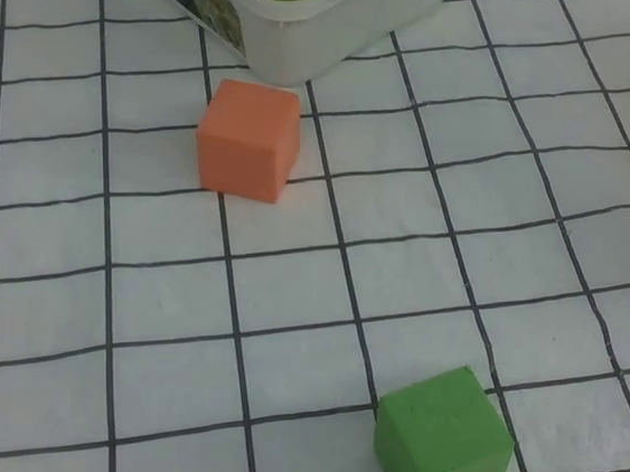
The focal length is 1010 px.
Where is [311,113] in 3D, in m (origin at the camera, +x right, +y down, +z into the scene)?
(-0.001, -0.058, 0.476)

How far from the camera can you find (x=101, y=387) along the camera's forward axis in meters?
0.378

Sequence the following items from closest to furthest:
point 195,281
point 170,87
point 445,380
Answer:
point 445,380
point 195,281
point 170,87

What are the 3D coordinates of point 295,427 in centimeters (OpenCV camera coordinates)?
(-0.7, 7.0, 36.8)

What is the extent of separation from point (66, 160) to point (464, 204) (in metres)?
0.177

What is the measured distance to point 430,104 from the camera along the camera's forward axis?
19.06 inches

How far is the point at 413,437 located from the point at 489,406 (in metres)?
0.029

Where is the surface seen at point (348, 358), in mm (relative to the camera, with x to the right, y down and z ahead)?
(13, 47, 388)

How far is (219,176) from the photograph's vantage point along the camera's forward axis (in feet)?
1.417

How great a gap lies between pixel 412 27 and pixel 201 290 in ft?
0.646

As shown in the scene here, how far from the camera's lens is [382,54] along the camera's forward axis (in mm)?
506

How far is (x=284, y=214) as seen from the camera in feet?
1.430

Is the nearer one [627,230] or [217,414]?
[217,414]

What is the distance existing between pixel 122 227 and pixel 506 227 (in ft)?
0.537

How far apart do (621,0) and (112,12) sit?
0.270 m

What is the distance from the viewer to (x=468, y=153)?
0.463m

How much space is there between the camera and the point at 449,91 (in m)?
0.490

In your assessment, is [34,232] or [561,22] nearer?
[34,232]

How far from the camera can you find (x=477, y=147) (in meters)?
0.466

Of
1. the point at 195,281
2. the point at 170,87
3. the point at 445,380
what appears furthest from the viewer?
the point at 170,87

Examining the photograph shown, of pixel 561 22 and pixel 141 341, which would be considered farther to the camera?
pixel 561 22

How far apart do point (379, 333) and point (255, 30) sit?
0.506 feet

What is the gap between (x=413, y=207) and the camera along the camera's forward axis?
0.440 meters
